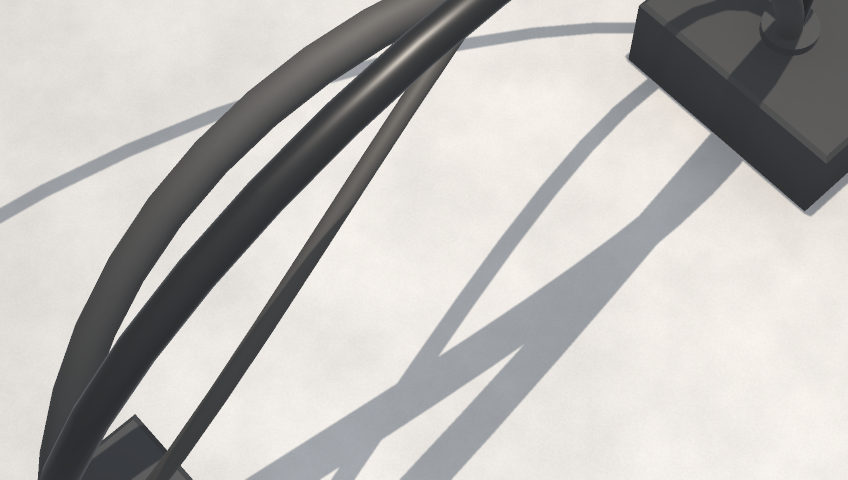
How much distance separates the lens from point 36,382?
67.0cm

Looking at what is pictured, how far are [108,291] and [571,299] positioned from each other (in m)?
0.291

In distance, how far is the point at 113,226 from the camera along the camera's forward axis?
2.308 feet

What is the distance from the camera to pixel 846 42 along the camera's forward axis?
688mm

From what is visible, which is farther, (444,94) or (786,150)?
(444,94)

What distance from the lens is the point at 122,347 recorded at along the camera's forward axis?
1.243ft

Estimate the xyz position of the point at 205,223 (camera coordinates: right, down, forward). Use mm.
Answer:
(-98, -7, 704)

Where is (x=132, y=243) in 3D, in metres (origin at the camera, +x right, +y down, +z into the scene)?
(-0.080, 0.001, 0.432)

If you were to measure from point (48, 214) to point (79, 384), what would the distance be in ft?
0.873

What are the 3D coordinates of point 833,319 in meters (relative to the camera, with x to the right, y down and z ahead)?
(0.178, 0.035, 0.680)

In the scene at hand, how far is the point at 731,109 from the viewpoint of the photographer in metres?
0.695

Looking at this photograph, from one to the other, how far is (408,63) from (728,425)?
33.7 centimetres

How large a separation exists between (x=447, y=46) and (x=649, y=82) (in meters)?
0.371

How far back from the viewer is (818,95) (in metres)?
0.675

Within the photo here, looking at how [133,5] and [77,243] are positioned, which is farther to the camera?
[133,5]

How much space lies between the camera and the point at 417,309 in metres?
0.684

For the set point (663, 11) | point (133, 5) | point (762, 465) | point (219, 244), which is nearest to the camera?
point (219, 244)

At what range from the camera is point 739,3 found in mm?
697

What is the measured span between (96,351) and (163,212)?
0.166 ft

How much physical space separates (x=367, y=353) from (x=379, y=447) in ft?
0.141

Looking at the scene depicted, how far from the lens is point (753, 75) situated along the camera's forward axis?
68.0 cm

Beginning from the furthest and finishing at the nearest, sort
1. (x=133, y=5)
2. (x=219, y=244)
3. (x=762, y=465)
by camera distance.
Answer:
1. (x=133, y=5)
2. (x=762, y=465)
3. (x=219, y=244)
